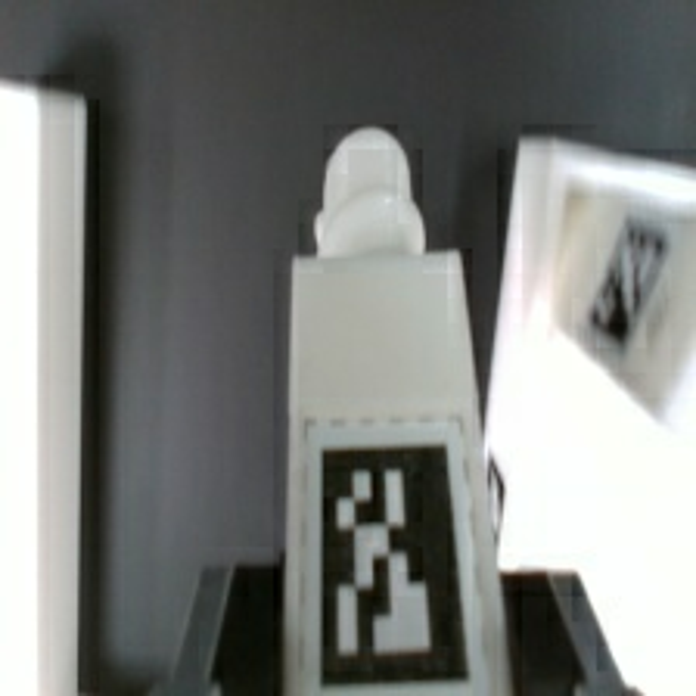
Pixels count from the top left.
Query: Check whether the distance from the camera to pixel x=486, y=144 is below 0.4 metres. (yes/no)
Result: Yes
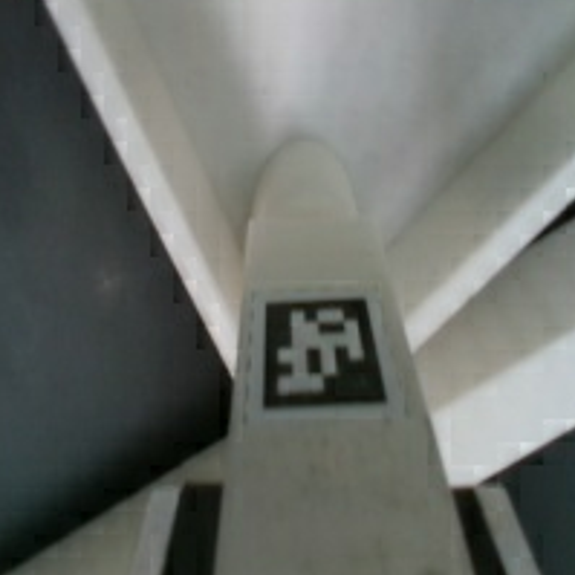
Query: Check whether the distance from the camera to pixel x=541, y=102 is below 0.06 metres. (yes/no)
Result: No
